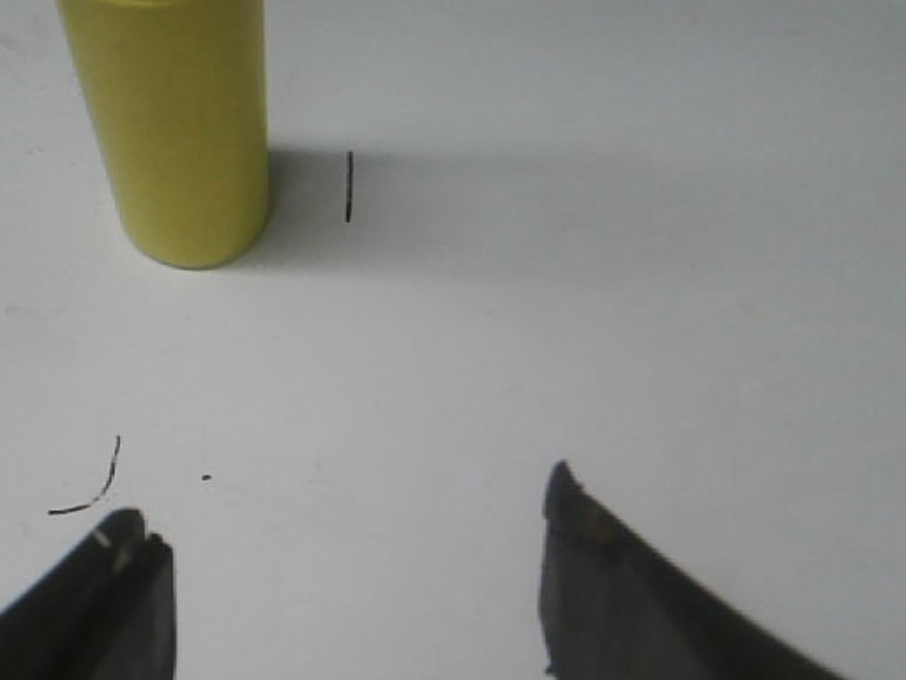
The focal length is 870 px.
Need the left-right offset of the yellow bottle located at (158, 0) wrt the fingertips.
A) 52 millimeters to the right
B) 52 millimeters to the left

B)

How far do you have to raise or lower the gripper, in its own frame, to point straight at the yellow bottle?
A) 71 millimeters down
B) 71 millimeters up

B)

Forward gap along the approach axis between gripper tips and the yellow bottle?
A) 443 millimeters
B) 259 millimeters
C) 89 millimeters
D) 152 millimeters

D)

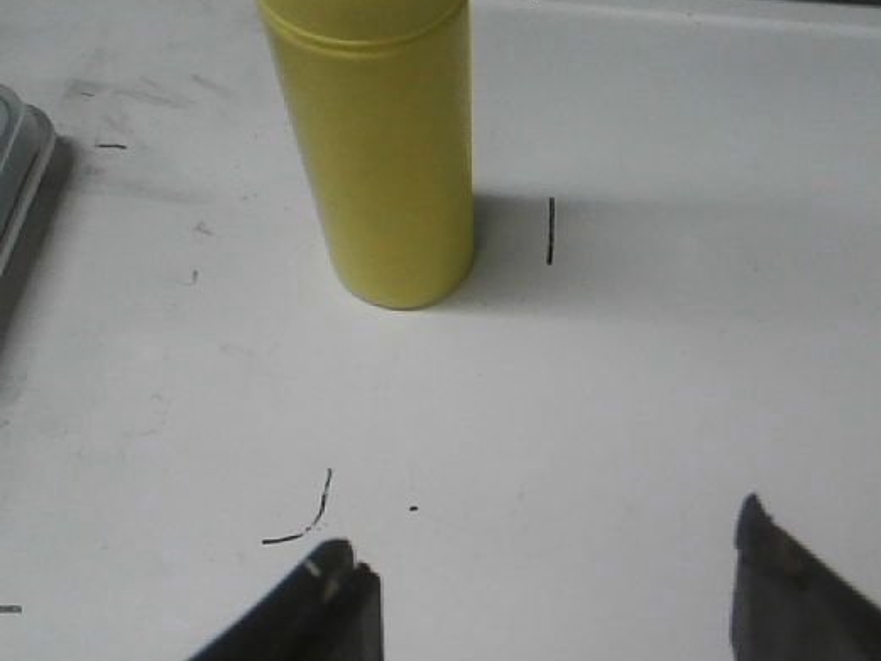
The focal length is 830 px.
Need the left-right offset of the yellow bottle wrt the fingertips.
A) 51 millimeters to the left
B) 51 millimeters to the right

A)

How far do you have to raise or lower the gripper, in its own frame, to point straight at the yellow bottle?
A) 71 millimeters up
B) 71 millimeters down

A)

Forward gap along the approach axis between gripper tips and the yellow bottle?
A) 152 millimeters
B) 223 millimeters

A)

